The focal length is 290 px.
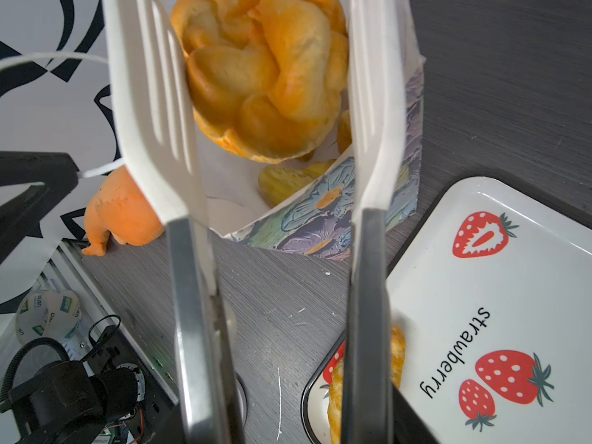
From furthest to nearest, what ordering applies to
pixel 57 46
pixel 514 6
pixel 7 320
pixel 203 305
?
pixel 7 320 > pixel 57 46 > pixel 514 6 > pixel 203 305

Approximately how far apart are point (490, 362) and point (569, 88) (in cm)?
29.9

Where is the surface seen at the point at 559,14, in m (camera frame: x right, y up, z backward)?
(0.316, 0.233, -0.341)

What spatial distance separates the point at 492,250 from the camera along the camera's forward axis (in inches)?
12.55

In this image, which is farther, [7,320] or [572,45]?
[7,320]

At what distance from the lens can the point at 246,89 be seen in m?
0.111

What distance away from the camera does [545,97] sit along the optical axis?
330 millimetres

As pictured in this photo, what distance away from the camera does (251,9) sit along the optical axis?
11.7 cm

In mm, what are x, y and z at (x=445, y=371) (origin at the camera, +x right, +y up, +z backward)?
(161, -151, -314)

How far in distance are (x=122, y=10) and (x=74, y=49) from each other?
506 millimetres

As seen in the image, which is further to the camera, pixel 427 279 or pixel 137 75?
pixel 427 279

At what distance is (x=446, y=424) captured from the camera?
12.05 inches

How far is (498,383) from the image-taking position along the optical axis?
298mm

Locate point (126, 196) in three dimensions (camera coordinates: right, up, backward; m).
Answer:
(-0.239, 0.033, -0.399)

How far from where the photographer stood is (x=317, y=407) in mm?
347

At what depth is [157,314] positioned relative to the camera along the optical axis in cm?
46.0

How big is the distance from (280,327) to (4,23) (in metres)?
0.523

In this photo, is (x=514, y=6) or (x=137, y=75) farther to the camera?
(x=514, y=6)

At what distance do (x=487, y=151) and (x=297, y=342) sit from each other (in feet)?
1.055

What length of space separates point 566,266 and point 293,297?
11.83 inches

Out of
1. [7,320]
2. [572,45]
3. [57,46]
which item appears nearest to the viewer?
[572,45]

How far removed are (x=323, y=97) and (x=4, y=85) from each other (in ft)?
1.719

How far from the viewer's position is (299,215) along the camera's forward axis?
6.52 inches
